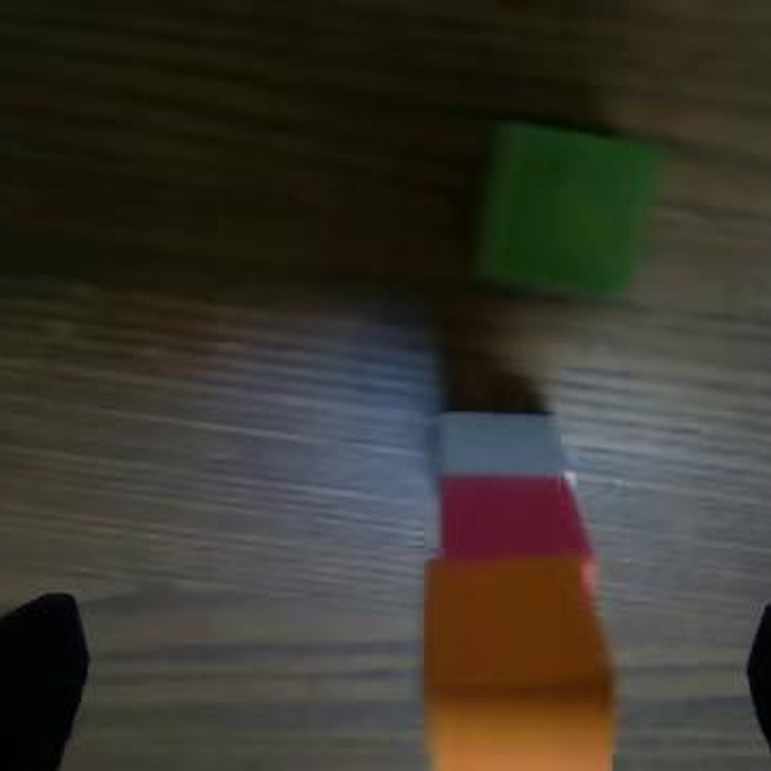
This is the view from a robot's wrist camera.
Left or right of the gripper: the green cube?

Right

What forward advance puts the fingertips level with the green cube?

5.0 centimetres

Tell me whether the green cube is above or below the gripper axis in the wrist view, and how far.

Up: 5.4 centimetres

